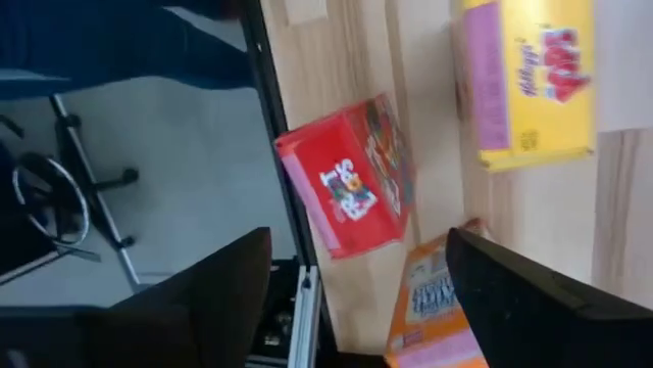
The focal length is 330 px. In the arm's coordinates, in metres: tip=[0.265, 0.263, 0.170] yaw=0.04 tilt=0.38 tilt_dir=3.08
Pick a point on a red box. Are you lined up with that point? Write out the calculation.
Red box: at (347, 179)
Going straight down, the gripper lands at: (392, 193)
Gap right in the picture: about -0.020 m
Gap up in the picture: about 0.007 m
Picture right, in the arm's axes = (cos(yaw), sin(yaw)) = (cos(0.04), sin(0.04)) = (0.999, 0.040)
Picture up, in the arm's axes = (-sin(yaw), cos(yaw)) = (-0.040, 0.999)
Move = gap right * picture right + gap up * picture up = -0.020 * (0.999, 0.040) + 0.007 * (-0.040, 0.999) = (-0.020, 0.006) m
Goal = tip + move = (0.265, 0.263) + (-0.020, 0.006) = (0.245, 0.269) m
Length of the move = sqrt((-0.020)^2 + 0.006^2) = 0.021 m
Lined up (within 0.02 m)? 0.021 >= 0.02, so no
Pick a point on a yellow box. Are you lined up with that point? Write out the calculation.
Yellow box: at (531, 83)
Going straight down, the gripper lands at: (392, 193)
Gap right in the picture: about 0.048 m
Gap up in the picture: about 0.050 m
Picture right, in the arm's axes = (cos(yaw), sin(yaw)) = (cos(0.04), sin(0.04)) = (0.999, 0.040)
Picture up, in the arm's axes = (-sin(yaw), cos(yaw)) = (-0.040, 0.999)
Move = gap right * picture right + gap up * picture up = 0.048 * (0.999, 0.040) + 0.050 * (-0.040, 0.999) = (0.046, 0.052) m
Goal = tip + move = (0.265, 0.263) + (0.046, 0.052) = (0.311, 0.315) m
Length of the move = sqrt(0.046^2 + 0.052^2) = 0.069 m
Lined up (within 0.02 m)? 0.069 >= 0.02, so no
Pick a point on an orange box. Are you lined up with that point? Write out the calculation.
Orange box: at (434, 306)
Going straight down, the gripper lands at: (392, 193)
Gap right in the picture: about 0.024 m
Gap up in the picture: about -0.081 m
Picture right, in the arm's axes = (cos(yaw), sin(yaw)) = (cos(0.04), sin(0.04)) = (0.999, 0.040)
Picture up, in the arm's axes = (-sin(yaw), cos(yaw)) = (-0.040, 0.999)
Move = gap right * picture right + gap up * picture up = 0.024 * (0.999, 0.040) + (-0.081) * (-0.040, 0.999) = (0.027, -0.080) m
Goal = tip + move = (0.265, 0.263) + (0.027, -0.080) = (0.292, 0.183) m
Length of the move = sqrt(0.027^2 + (-0.080)^2) = 0.084 m
Lined up (within 0.02 m)? 0.084 >= 0.02, so no
